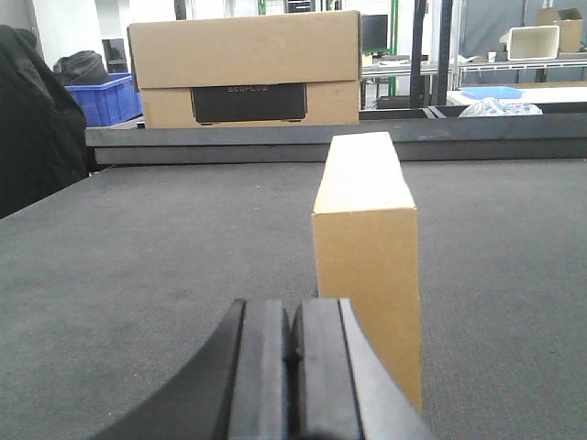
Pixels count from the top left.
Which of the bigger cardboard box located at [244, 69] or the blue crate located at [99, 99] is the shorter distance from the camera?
bigger cardboard box
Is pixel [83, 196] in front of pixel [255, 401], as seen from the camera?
no
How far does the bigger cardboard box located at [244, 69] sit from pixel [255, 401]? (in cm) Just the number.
91.8
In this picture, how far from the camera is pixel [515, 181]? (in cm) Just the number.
75.4
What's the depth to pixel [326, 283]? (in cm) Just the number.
22.5
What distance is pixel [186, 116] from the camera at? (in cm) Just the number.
99.4
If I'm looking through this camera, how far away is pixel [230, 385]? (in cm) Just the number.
7.9
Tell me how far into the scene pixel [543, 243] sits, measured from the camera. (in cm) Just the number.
53.0
